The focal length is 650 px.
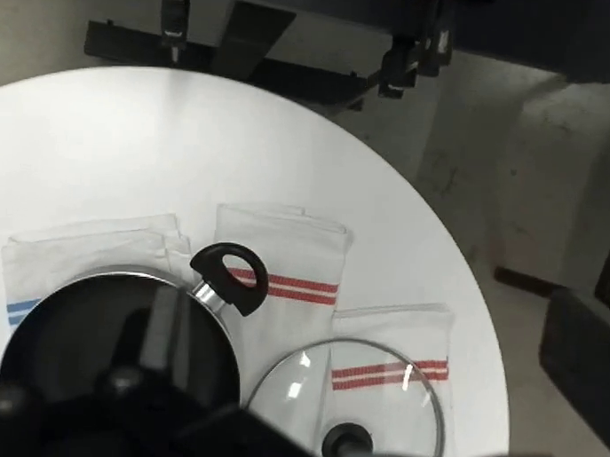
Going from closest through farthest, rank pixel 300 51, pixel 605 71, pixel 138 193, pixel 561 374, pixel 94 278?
pixel 561 374, pixel 605 71, pixel 94 278, pixel 138 193, pixel 300 51

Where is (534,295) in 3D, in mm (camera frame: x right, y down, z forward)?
(611, 182, 1815)

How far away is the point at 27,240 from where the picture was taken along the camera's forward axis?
28.48 inches

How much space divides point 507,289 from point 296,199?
117.9cm

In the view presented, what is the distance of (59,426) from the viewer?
10.4cm

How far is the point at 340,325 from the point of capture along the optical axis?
78.5 centimetres

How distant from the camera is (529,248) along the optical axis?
1.796 metres

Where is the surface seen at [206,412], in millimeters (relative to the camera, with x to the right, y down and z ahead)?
(-15, 29, 100)

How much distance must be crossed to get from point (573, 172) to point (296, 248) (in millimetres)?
1247

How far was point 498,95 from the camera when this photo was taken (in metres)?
1.733

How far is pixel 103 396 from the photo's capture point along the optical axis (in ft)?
0.355

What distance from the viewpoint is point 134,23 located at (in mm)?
1491

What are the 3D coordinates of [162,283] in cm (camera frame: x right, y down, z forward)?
(-15.5, 6.0, 69.4)

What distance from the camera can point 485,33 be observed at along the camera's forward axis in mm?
565

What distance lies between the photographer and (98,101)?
72.5 cm

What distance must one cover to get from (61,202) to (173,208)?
5.06 inches

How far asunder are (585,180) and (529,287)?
0.322 m

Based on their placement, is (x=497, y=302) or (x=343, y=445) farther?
(x=497, y=302)

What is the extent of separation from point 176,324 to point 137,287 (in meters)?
0.597

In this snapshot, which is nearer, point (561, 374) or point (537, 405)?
point (561, 374)

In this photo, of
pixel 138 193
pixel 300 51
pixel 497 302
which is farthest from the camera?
pixel 497 302

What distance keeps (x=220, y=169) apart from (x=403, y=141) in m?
1.017

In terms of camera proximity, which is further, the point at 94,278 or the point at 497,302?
the point at 497,302
